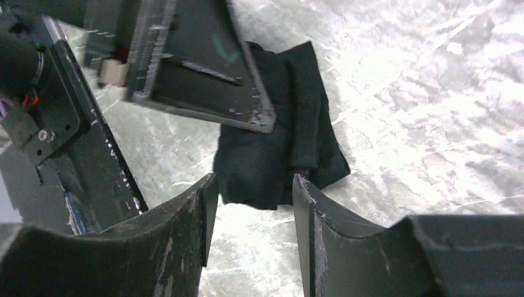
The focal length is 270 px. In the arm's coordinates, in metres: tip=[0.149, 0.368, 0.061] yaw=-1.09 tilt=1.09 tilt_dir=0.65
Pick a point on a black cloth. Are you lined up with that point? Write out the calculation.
Black cloth: at (259, 159)
Where the gripper would land, going straight down: (262, 182)
Error right in the picture ≈ -0.002 m
Error up in the picture ≈ 0.013 m
Picture right, in the arm's axes = (cos(yaw), sin(yaw)) = (cos(-1.09), sin(-1.09)) = (0.462, -0.887)
Picture up, in the arm's axes = (-sin(yaw), cos(yaw)) = (0.887, 0.462)
Move = error right × picture right + error up × picture up = -0.002 × (0.462, -0.887) + 0.013 × (0.887, 0.462) = (0.011, 0.008) m
Goal = tip + move = (0.149, 0.368) + (0.011, 0.008) = (0.160, 0.376) m
Length of the move = √(0.011² + 0.008²) = 0.014 m
Lined up (within 0.02 m)? 0.014 < 0.02, so yes
